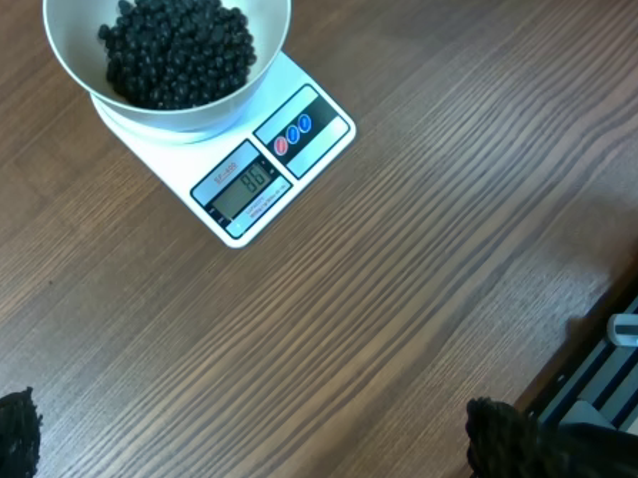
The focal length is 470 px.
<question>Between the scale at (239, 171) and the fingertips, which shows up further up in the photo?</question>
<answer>The scale at (239, 171)</answer>
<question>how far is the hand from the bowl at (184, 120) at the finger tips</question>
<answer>26 cm</answer>
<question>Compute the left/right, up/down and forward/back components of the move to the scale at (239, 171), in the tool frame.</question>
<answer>Left by 2 cm / down by 3 cm / forward by 30 cm</answer>
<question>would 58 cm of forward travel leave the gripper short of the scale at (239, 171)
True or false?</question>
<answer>False</answer>
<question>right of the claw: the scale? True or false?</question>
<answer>False</answer>
